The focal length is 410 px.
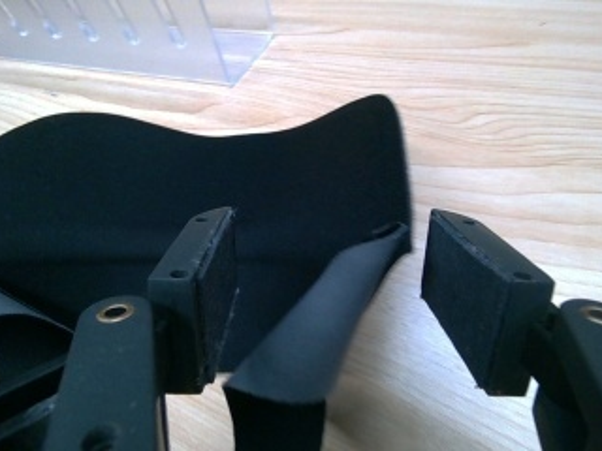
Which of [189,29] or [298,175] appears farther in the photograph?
[189,29]

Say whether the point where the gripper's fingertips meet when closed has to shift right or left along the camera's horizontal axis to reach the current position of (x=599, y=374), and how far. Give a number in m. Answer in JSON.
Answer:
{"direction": "right", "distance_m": 0.033}

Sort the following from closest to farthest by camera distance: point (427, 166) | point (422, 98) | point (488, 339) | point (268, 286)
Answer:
point (488, 339) → point (268, 286) → point (427, 166) → point (422, 98)

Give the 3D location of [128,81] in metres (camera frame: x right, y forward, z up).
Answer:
(-0.124, 0.292, 0.104)

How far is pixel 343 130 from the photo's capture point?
0.711ft

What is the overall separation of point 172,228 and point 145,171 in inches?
1.73

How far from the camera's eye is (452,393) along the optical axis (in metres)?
0.137

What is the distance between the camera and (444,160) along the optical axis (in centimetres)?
19.8

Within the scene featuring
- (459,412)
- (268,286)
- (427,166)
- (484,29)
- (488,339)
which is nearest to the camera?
(488,339)

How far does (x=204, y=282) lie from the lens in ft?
0.251

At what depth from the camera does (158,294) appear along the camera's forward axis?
0.073m

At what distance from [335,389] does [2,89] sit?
0.346 meters

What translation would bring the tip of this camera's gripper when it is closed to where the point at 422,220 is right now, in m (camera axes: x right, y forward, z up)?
(0.046, 0.068, 0.009)

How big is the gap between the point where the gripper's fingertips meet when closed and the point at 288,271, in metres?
0.065

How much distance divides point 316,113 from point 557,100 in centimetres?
12.5

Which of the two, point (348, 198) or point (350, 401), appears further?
point (348, 198)

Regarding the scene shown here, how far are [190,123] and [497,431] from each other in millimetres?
219

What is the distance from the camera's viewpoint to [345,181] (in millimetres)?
196

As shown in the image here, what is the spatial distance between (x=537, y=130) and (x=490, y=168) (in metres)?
0.035

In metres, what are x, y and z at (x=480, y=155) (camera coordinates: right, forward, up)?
(0.086, 0.196, 0.034)

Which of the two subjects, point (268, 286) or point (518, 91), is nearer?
point (268, 286)

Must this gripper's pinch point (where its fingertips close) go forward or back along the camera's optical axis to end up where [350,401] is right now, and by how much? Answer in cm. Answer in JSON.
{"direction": "forward", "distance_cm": 2.9}

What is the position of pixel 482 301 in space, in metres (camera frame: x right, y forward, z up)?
(0.035, 0.080, -0.015)

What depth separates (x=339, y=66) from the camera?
0.852 ft

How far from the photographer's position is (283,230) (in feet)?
0.612

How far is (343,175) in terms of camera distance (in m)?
0.199

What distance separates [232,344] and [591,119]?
19.8 centimetres
